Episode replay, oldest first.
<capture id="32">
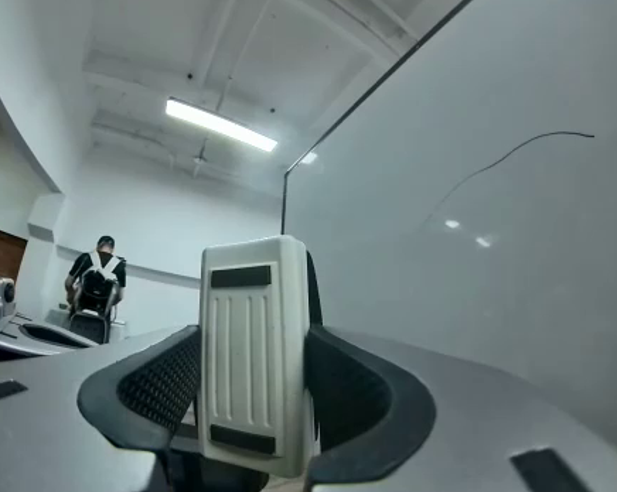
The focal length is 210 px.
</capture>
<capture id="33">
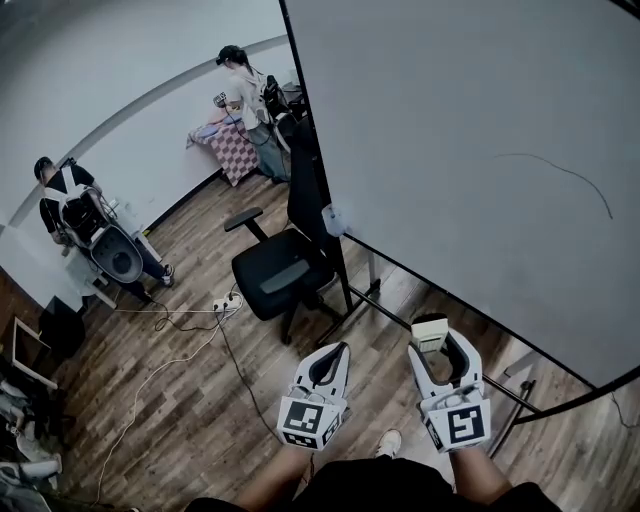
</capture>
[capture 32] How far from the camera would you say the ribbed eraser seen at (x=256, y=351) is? I'd estimate 3.7 inches.
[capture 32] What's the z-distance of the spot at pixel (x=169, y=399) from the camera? It's roughly 2.7 inches from the lens.
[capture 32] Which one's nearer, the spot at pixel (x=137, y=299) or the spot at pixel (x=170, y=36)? It looks like the spot at pixel (x=170, y=36) is nearer.
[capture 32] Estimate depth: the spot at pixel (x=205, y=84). Around 75.5 inches.
